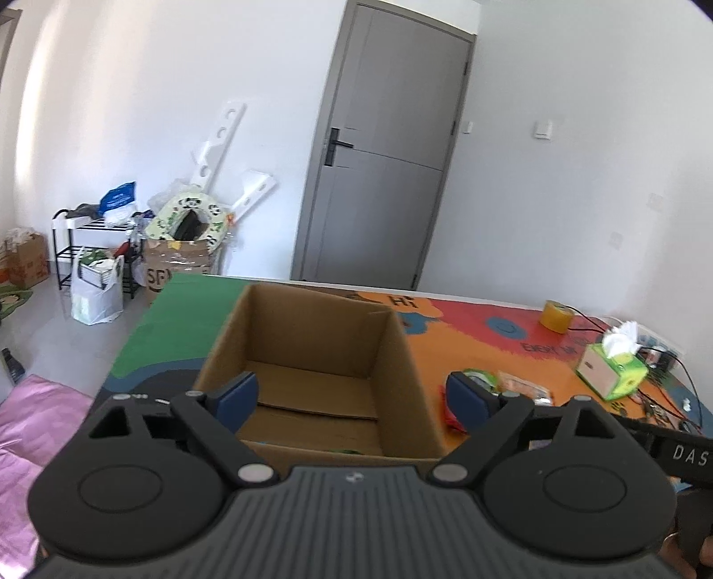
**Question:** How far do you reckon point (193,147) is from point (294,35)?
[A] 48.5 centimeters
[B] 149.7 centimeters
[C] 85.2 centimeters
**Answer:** [C] 85.2 centimeters

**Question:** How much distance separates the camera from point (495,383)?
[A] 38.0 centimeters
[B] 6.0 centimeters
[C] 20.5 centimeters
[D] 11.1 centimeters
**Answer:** [A] 38.0 centimeters

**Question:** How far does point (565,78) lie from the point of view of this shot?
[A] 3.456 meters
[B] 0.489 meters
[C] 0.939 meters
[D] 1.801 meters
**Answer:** [C] 0.939 meters

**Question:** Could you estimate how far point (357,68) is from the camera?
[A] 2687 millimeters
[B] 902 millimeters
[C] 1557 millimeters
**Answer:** [C] 1557 millimeters

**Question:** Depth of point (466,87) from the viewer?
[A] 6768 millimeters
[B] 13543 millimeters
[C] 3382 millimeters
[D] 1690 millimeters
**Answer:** [D] 1690 millimeters

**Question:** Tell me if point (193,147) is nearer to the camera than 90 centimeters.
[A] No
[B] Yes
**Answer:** [A] No

